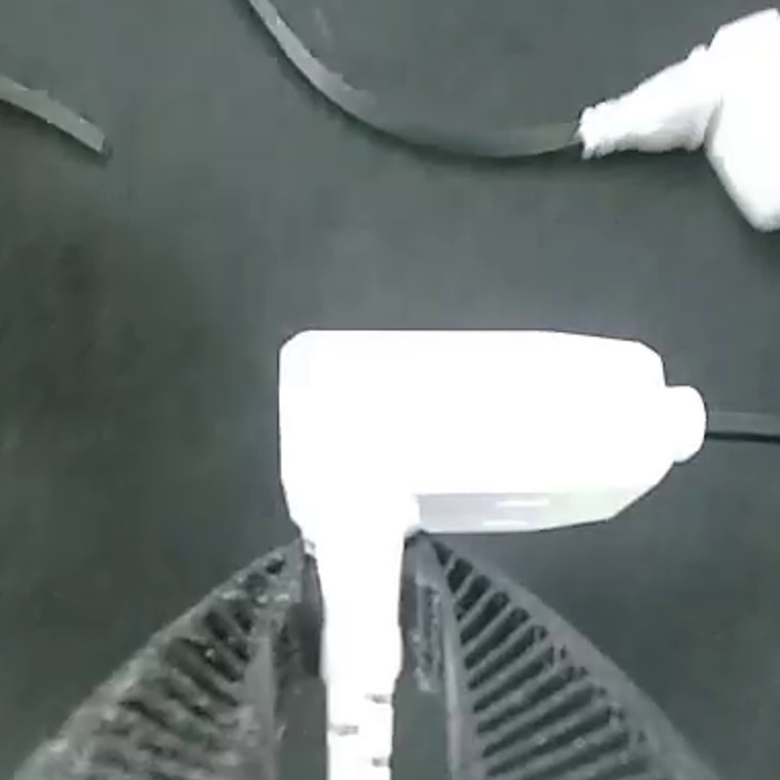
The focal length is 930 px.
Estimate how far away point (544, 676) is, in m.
0.102
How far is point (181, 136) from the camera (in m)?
0.265
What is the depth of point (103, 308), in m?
0.244
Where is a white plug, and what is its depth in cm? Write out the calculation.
Position in the image: (750, 97)
Opposite edges: (673, 66), (771, 228)
Size in pixels = √((771 - 673)² + (228 - 66)²) = 189 px
Physical size ≈ 5.6 cm
Distance = focal length × physical size / size in pixels = 930 × 5.6 / 189 = 27.6 cm
